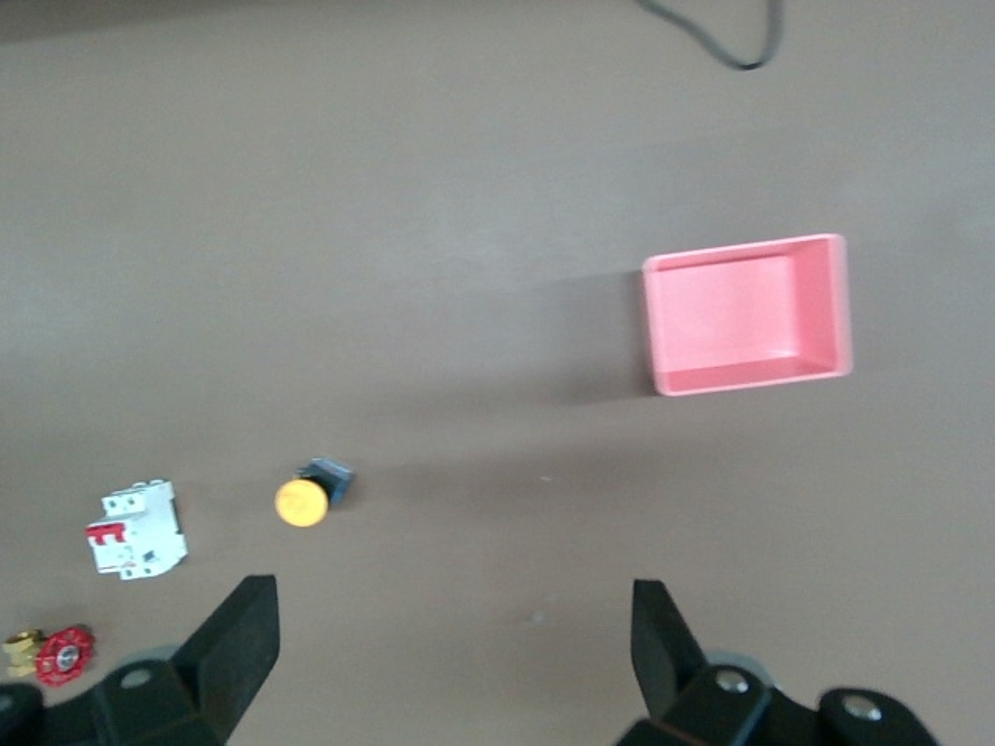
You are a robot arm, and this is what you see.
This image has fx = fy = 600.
What's the grasp width for the yellow button seen at (302, 501)? (Unit: mm) Roughly is fine.

41 millimetres

Depth reading at the pink bin seen at (748, 314)? (Unit: mm) Roughly is fine.

523 millimetres

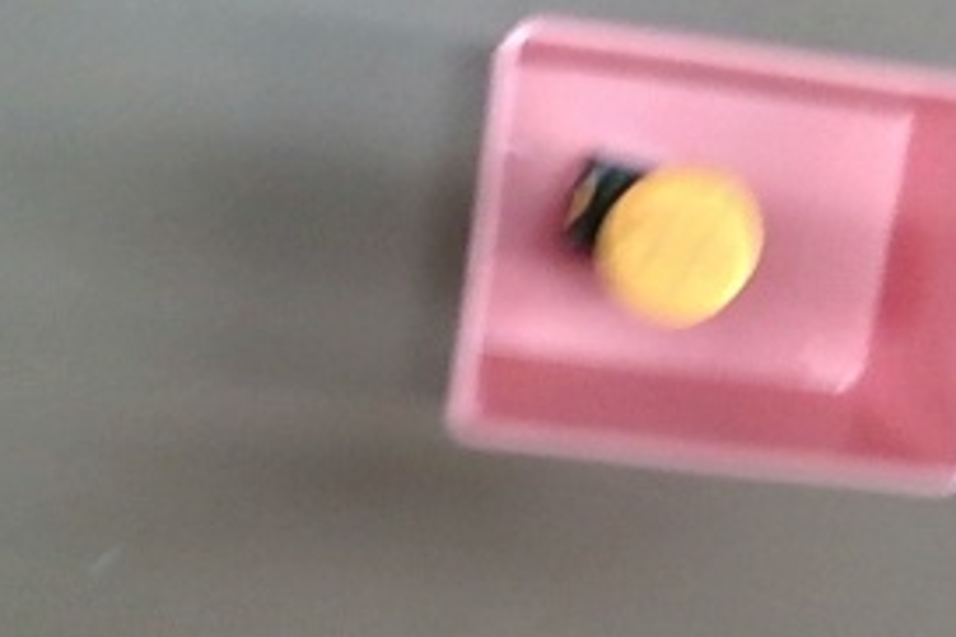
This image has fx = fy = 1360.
Depth reading at the pink bin seen at (849, 369)? (Unit: mm) Roughly is fine.

432 millimetres

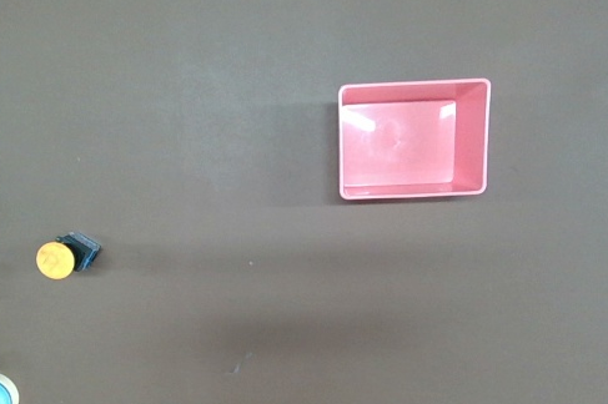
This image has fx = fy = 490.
Depth reading at the yellow button seen at (54, 257)? (Unit: mm) Roughly is fine.

488 millimetres

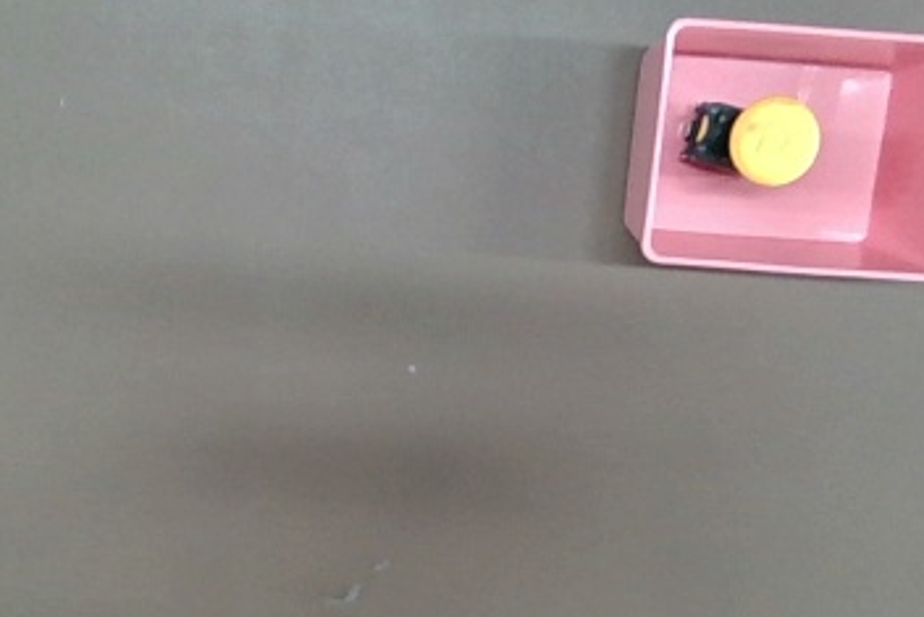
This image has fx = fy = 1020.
Depth reading at the pink bin seen at (872, 211)? (Unit: mm) Roughly is fine.

525 millimetres

